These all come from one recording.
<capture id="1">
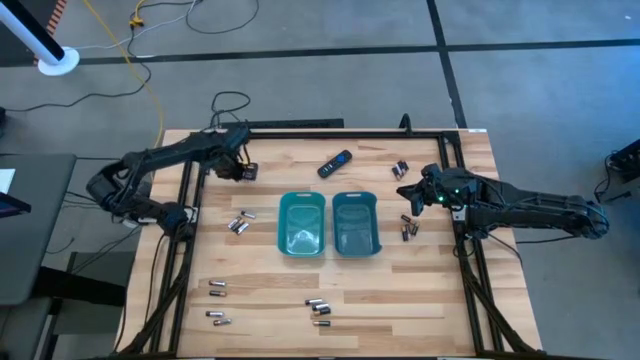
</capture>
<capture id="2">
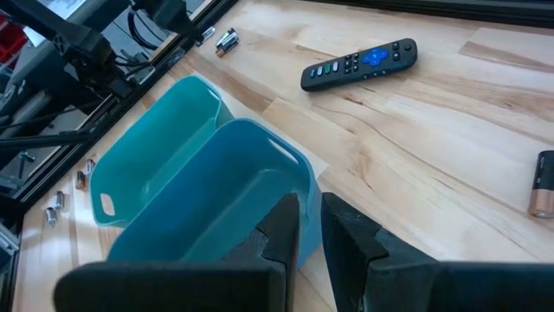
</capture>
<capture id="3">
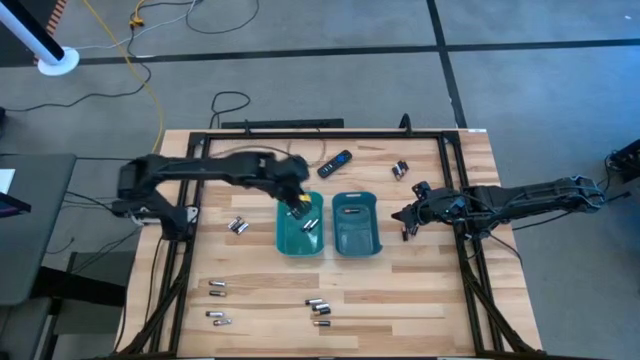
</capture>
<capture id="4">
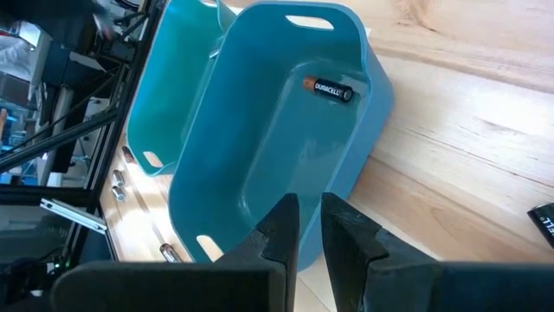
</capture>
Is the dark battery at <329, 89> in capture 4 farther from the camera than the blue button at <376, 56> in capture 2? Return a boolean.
false

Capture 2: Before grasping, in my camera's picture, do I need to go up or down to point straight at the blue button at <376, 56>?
up

